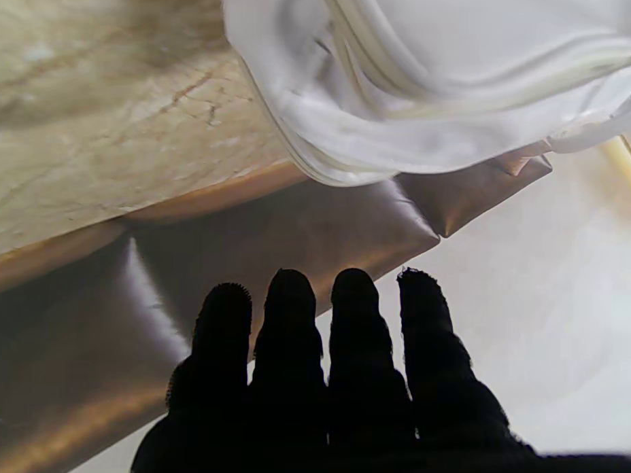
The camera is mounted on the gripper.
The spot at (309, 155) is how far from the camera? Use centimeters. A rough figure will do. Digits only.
17

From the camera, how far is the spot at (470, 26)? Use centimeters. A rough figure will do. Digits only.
12

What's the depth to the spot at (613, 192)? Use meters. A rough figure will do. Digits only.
0.83

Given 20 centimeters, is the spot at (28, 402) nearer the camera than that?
no

